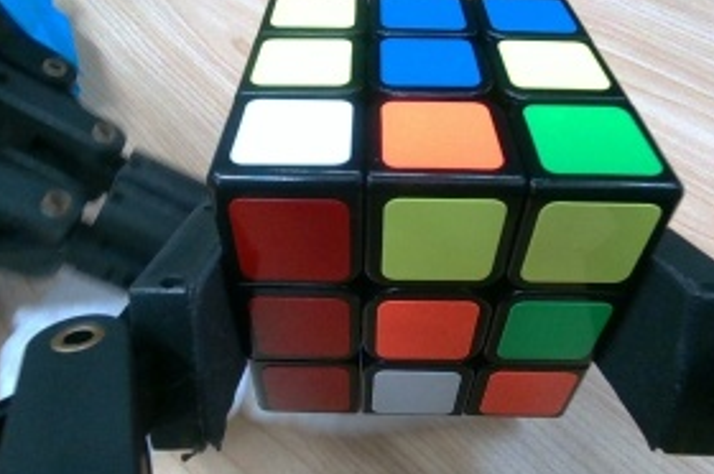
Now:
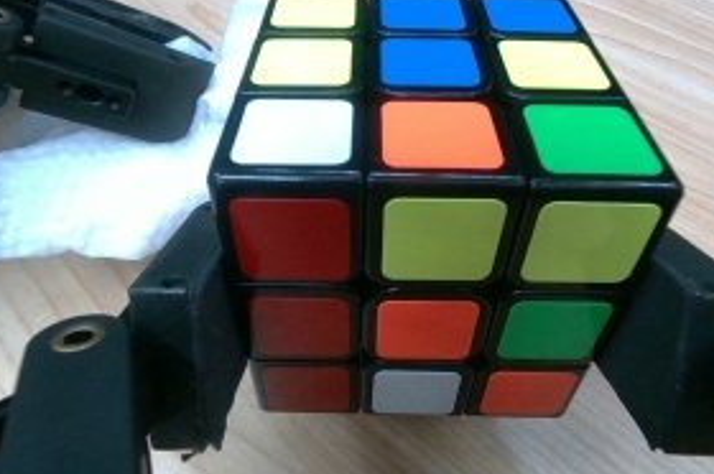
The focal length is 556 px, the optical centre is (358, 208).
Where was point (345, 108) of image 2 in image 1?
on the gripper
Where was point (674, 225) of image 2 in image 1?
hidden
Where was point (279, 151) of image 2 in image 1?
on the gripper
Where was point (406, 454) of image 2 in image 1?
[405, 453]
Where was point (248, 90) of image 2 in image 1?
on the gripper
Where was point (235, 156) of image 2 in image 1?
on the gripper
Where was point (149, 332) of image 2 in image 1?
on the gripper
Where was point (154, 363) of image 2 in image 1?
on the gripper
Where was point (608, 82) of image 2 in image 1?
on the gripper
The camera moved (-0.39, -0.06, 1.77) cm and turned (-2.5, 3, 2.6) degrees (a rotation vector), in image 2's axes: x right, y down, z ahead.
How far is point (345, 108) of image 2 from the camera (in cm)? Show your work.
Match in image 1: it moves with the camera, so can't triangulate
Estimated depth ≈ 6.8 cm
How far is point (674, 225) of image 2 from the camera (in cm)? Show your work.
Match in image 1: hidden, so can't triangulate
Estimated depth ≈ 16.8 cm
